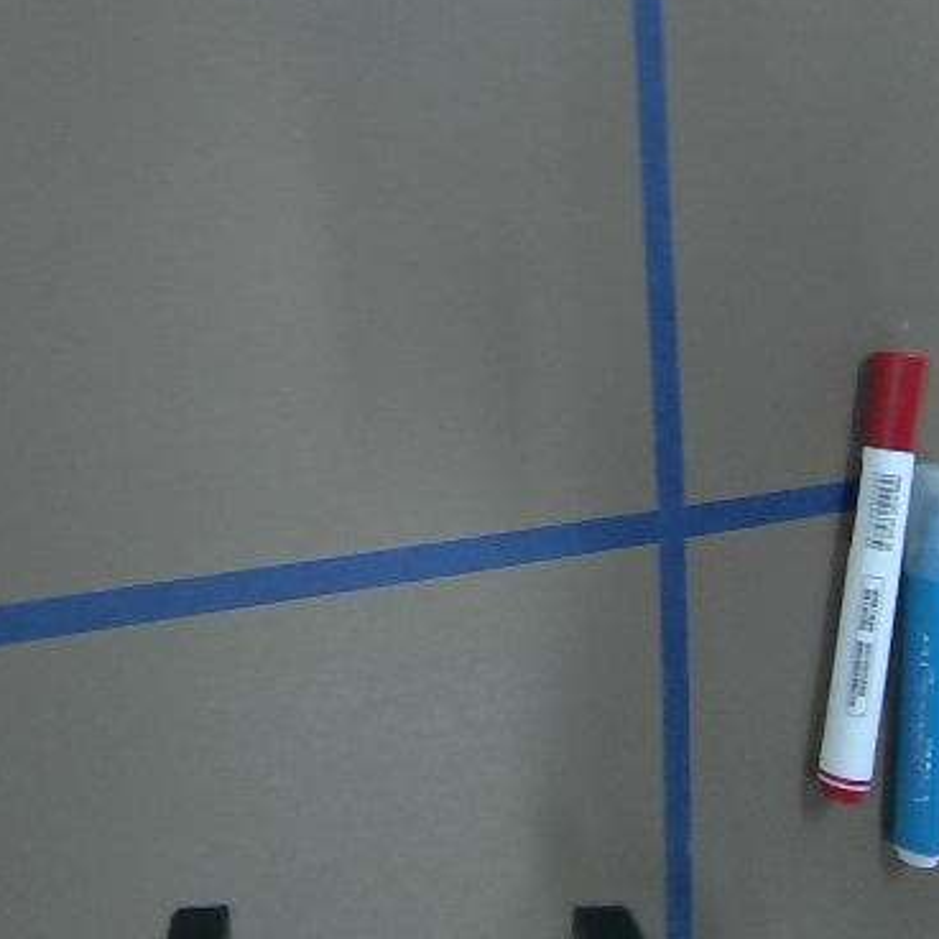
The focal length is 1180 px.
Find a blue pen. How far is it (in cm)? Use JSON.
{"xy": [937, 486], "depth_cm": 38.0}
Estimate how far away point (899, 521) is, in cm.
37.1
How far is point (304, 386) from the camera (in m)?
0.313
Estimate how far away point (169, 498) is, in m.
0.302
